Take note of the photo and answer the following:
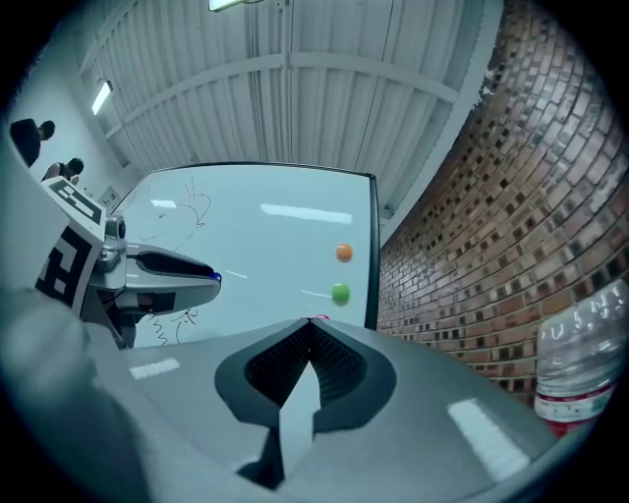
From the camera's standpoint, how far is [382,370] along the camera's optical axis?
4.7 centimetres

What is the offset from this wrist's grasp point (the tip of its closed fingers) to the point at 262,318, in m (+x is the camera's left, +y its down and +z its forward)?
(0.069, 0.054, 0.097)

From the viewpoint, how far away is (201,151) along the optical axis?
1.59 meters

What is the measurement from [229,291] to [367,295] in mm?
226

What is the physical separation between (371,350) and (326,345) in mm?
32

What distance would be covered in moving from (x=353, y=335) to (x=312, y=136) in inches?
66.97

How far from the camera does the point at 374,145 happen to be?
1237 millimetres

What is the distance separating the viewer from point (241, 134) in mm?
1357

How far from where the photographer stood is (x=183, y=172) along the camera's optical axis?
18.58 inches

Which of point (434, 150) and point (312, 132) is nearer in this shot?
point (434, 150)

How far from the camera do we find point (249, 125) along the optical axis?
1261 mm

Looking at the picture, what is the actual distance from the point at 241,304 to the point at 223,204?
25.9 centimetres

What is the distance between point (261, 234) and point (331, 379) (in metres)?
0.26

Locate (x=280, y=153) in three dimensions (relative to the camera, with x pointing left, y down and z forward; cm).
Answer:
(37.9, -107.5, 152.5)

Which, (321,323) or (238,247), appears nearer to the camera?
(321,323)

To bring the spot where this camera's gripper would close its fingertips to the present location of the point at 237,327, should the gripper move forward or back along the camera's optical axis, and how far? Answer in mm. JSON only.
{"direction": "forward", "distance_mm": 88}

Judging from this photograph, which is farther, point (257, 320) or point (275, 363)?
point (257, 320)

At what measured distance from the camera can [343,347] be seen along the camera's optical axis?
72 mm

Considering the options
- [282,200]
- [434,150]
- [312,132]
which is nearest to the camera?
[282,200]

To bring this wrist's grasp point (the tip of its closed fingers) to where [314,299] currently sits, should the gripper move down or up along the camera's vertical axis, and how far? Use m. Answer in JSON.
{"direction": "down", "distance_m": 0.027}

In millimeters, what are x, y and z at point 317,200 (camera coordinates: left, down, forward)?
(-10, -108, 337)

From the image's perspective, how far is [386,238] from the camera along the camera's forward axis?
170.1cm

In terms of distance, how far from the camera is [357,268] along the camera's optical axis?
0.812 feet

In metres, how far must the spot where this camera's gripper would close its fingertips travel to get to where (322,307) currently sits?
0.12

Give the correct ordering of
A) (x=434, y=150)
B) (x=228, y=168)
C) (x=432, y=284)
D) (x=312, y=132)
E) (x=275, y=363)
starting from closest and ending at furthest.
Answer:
(x=275, y=363) < (x=228, y=168) < (x=432, y=284) < (x=434, y=150) < (x=312, y=132)

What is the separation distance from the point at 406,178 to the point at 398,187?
0.470 ft

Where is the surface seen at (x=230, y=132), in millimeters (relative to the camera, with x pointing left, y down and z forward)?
(967, -1340, 1338)
